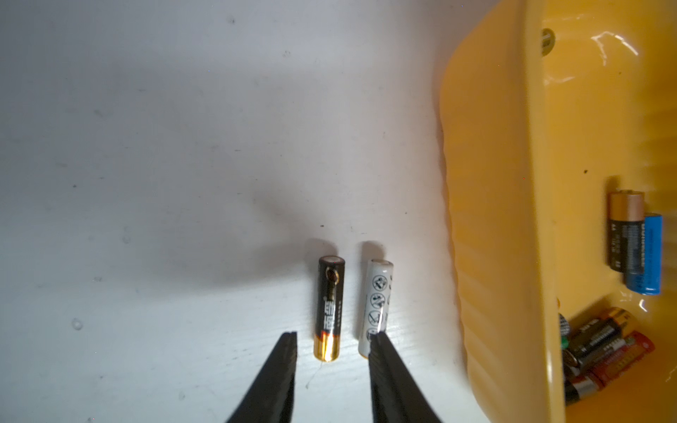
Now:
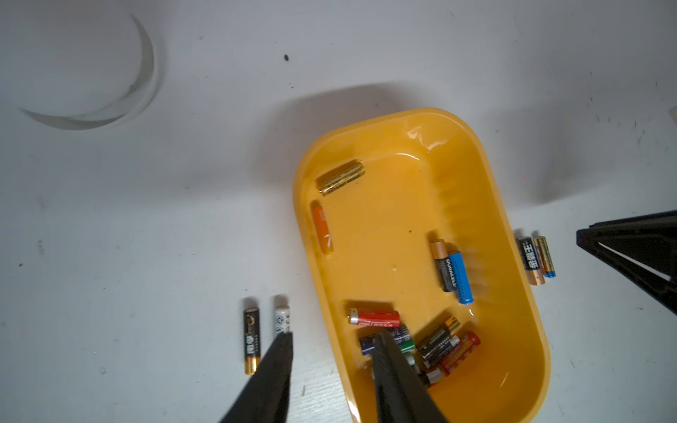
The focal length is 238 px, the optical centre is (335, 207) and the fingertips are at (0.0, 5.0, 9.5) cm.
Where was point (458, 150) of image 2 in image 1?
out of view
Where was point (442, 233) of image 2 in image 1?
[628, 182]
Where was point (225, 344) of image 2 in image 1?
[279, 308]
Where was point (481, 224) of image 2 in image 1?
out of view
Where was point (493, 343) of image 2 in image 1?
[668, 353]
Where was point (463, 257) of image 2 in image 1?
[664, 224]
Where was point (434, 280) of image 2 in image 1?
[600, 251]
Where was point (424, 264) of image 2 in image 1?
[593, 226]
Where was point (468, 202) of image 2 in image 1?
out of view
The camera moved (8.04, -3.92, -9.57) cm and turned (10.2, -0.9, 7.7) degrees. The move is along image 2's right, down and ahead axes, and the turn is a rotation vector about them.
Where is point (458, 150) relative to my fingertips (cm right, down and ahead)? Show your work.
In image 1: out of view, so can't triangulate
Estimated depth ≈ 21.3 cm
Right of the camera ≈ 11.1 cm
Down from the camera ≈ -4.8 cm
Offset = (right, down, depth) − fingertips = (11.1, -4.8, 21.3) − (0.0, 5.0, 9.5) = (11.1, -9.8, 11.8) cm
Is that point where the fingertips would close? no
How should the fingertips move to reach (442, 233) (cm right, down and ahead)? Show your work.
In image 1: (628, 182)
Lens distortion: small
Corrected for the turn = (628, 182) rotated by (-10.2, 0.9, -7.7) degrees = (629, 185)
Parallax in x = 629 − 442 = 187 px
Pixels from centre = 629 − 335 = 294 px
Depth = (focal length × move right − pixels from centre × move ahead) / parallax = (238 × 8.04 − 294 × (-9.57)) / 187 = (1913.52 − (-2813.58)) / 187 = 4727.1 / 187 = 25.3 cm
Right of the camera ≈ 11.4 cm
Down from the camera ≈ 2.5 cm
Offset = (right, down, depth) − fingertips = (11.4, 2.5, 25.3) − (0.0, 5.0, 9.5) = (11.4, -2.5, 15.8) cm
Is that point where the fingertips would close? no
